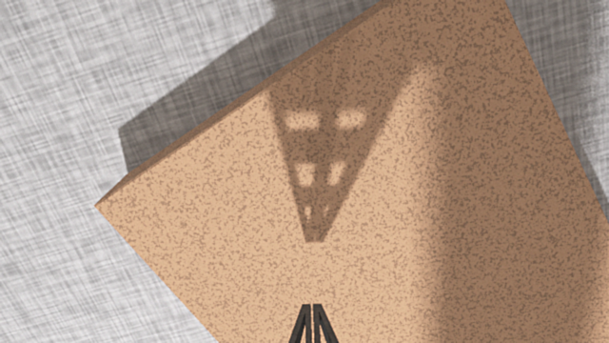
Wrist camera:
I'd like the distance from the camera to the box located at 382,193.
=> Roughly 7.3 inches.
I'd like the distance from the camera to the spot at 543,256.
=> Roughly 7.7 inches.
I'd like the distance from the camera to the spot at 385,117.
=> Roughly 6.8 inches.
